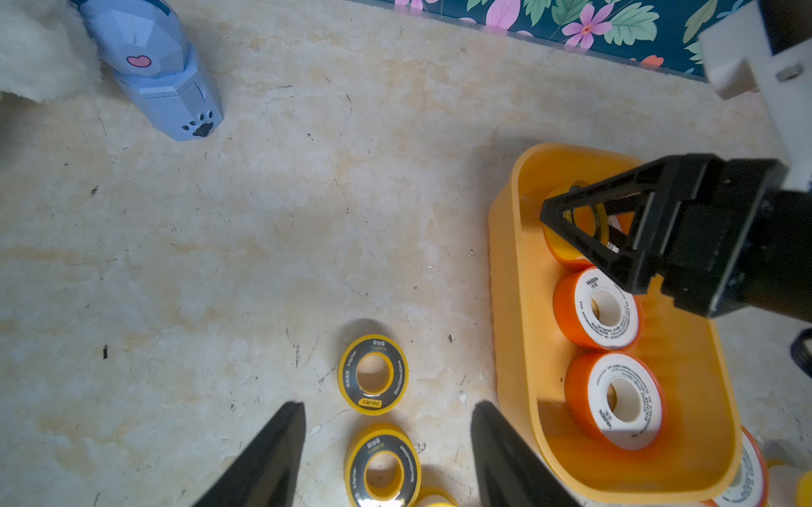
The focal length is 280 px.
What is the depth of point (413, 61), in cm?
33.6
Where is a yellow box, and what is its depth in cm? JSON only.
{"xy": [686, 467], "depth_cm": 19.6}
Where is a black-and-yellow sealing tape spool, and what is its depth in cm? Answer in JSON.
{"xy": [379, 439], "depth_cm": 20.4}
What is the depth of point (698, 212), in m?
0.125
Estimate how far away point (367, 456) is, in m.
0.200
